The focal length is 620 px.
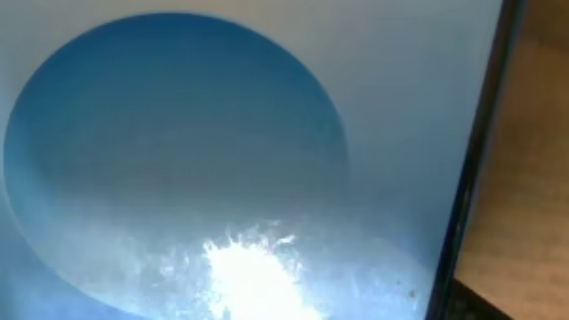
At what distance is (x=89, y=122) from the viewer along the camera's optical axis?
73 mm

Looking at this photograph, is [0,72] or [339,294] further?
[339,294]

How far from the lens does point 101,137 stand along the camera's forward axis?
74 mm

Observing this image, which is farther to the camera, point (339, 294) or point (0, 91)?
point (339, 294)

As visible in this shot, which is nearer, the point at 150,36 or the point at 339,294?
the point at 150,36

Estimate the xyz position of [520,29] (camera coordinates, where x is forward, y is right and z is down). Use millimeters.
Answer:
(84, 30, -17)

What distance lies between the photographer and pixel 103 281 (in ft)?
0.277

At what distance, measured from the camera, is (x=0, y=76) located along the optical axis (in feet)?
0.226

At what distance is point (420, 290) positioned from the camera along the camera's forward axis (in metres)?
0.092

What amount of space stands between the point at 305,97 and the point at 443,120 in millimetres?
17

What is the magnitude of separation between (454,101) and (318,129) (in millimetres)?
17

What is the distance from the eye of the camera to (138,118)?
7.4cm

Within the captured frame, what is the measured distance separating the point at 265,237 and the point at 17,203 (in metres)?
0.033

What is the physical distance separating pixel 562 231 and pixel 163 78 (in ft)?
0.216

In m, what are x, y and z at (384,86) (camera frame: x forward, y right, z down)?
(0.076, 0.012, -0.009)

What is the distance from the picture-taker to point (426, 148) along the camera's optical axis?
0.081 m

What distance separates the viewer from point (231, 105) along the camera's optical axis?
0.245ft

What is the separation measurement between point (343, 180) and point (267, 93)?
1.6 centimetres

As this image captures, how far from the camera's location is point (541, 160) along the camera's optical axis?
94 mm

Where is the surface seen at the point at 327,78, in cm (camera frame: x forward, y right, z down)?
(7.5, 0.5, -1.0)
